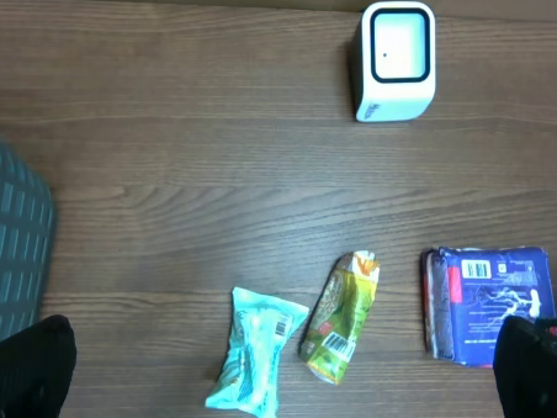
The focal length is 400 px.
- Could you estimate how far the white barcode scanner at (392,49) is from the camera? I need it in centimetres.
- Roughly 46.6 centimetres from the viewpoint.
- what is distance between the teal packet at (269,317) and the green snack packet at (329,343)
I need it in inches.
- My estimate is 2.7 inches.
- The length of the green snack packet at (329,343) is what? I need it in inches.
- Somewhere around 5.3 inches.
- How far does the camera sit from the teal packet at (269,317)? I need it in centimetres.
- The camera is 43.1 centimetres from the teal packet at (269,317).
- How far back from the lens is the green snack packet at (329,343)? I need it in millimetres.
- It's roughly 405 millimetres from the lens.
